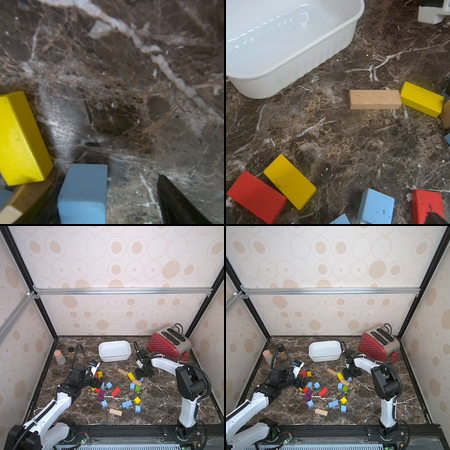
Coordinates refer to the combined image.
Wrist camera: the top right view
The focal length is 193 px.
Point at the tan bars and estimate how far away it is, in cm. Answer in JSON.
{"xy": [375, 98], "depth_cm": 28.1}
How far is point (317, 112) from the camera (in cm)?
28.2
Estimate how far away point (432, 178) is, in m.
0.245
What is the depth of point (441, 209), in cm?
21.4
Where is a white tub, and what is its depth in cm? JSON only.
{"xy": [293, 72], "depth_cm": 27.2}
